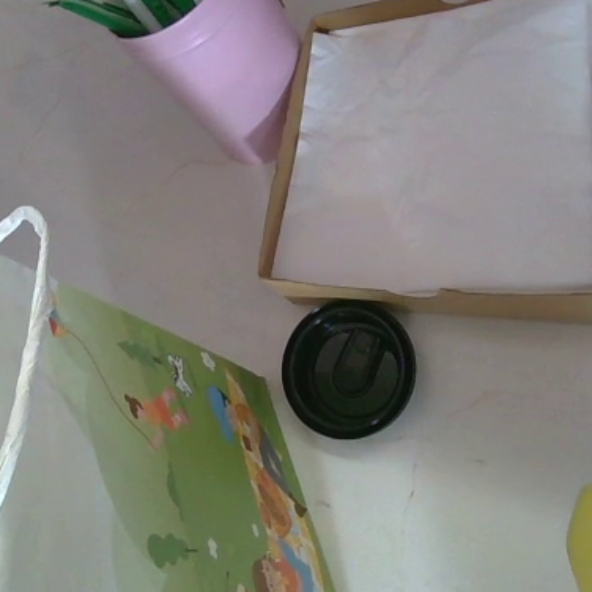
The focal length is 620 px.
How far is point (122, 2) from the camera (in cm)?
40.2
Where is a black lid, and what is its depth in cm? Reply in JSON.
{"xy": [348, 358], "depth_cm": 41.2}
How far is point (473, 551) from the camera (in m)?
0.352
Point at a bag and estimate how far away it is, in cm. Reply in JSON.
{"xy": [151, 545], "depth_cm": 23.6}
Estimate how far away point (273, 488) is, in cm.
36.7
